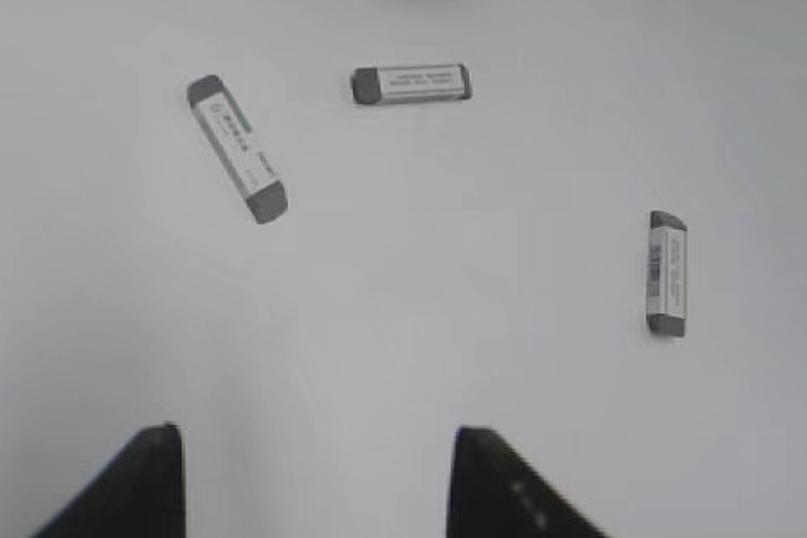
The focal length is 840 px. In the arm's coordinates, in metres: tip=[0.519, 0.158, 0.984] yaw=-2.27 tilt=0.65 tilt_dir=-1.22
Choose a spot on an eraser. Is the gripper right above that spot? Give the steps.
Eraser: at (223, 122)
Where the gripper would land: (104, 443)
Offset right in the image: about 0.041 m
Offset up in the image: about 0.130 m
Image right, in the arm's axes = (cos(yaw), sin(yaw)) = (cos(-2.27), sin(-2.27)) = (-0.644, -0.765)
Image up, in the arm's axes = (-sin(yaw), cos(yaw)) = (0.765, -0.644)
Move = offset right * image right + offset up * image up = 0.041 * (-0.644, -0.765) + 0.130 * (0.765, -0.644) = (0.073, -0.115) m
Goal = tip + move = (0.519, 0.158) + (0.073, -0.115) = (0.592, 0.043) m
Length of the move = sqrt(0.073^2 + (-0.115)^2) = 0.136 m
Lined up (within 0.02 m)? 0.136 >= 0.02, so no
